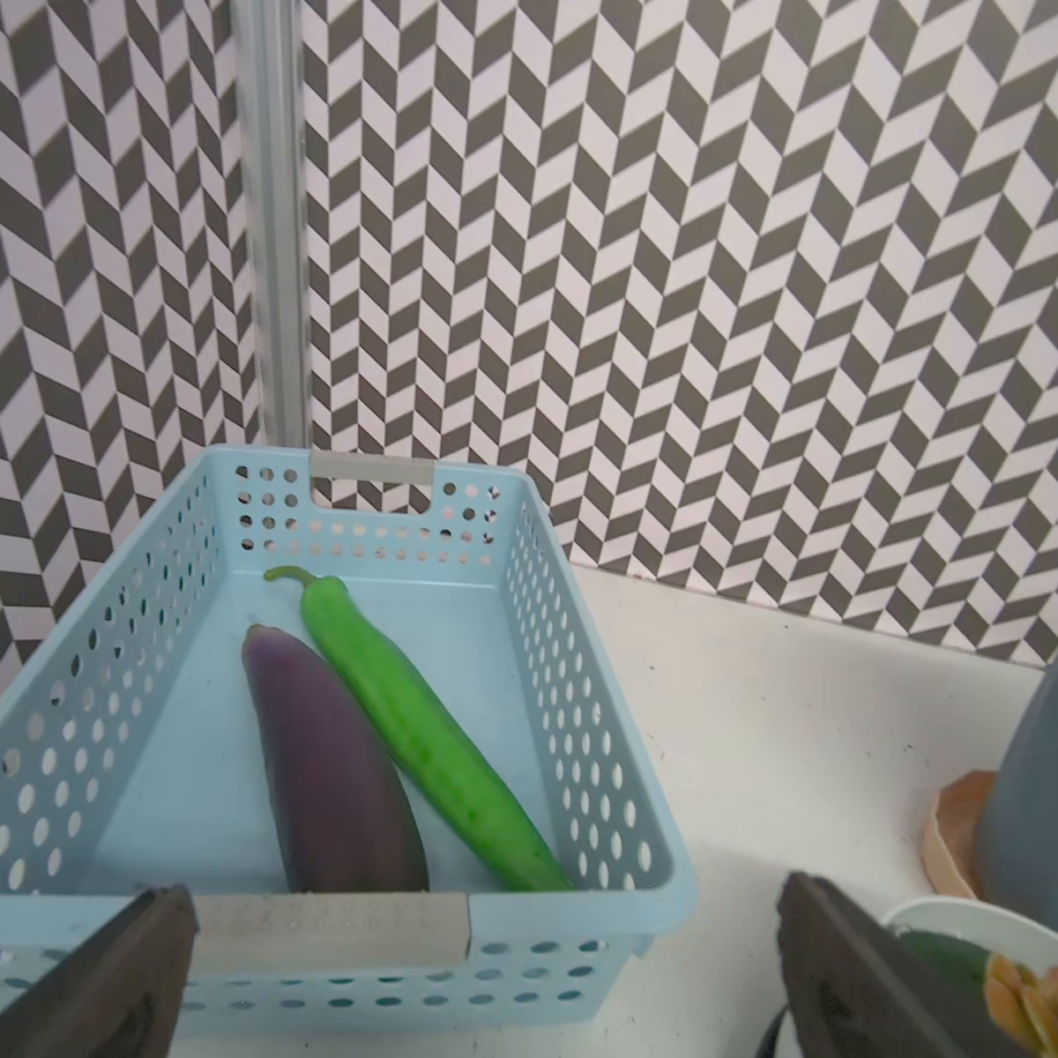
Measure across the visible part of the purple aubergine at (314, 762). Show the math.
True size ≈ 5.1 cm
Edges: (267, 772), (385, 748)
Apparent size = √((385 - 267)² + (772 - 748)²) = 120 px
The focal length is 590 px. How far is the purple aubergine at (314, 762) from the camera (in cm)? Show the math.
Distance = focal length × true size / apparent size = 590 × 5.1 / 120 = 25.1 cm
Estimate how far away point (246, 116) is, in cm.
39.9
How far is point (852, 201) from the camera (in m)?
0.36
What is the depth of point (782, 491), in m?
0.45
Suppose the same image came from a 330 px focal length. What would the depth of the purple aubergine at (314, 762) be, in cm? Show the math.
Distance = focal length × true size / apparent size = 330 × 5.1 / 120 = 14.0 cm
